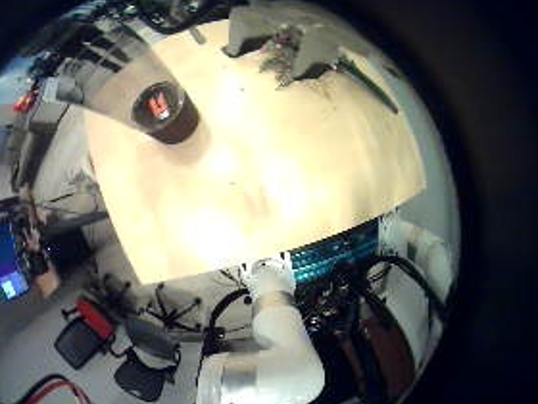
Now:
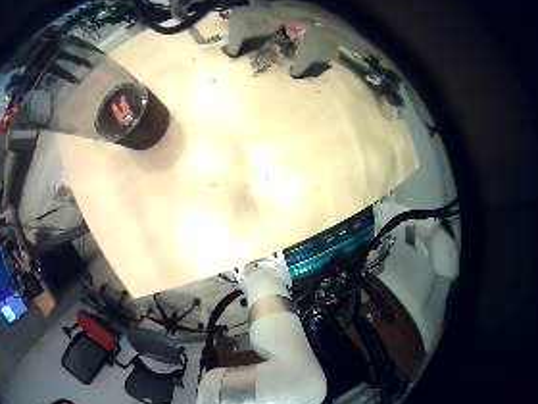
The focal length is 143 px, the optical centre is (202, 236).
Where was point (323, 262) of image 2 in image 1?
[327, 269]
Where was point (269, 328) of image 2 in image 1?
[273, 319]
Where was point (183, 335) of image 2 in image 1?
[179, 333]
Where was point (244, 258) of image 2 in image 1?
[253, 256]
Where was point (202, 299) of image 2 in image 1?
[203, 299]
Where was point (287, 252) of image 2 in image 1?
[293, 256]
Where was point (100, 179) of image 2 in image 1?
[126, 168]
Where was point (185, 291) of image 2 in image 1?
[187, 289]
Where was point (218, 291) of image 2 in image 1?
[219, 293]
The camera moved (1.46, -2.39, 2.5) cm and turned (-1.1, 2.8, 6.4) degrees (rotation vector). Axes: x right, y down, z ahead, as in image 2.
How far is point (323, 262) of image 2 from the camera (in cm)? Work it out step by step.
Match in image 1: (327, 269)
Lens distortion: too large to triangulate
Estimated depth ≈ 34.1 cm
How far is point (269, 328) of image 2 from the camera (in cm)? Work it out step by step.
Match in image 1: (273, 319)
Lens distortion: too large to triangulate
Estimated depth ≈ 18.7 cm
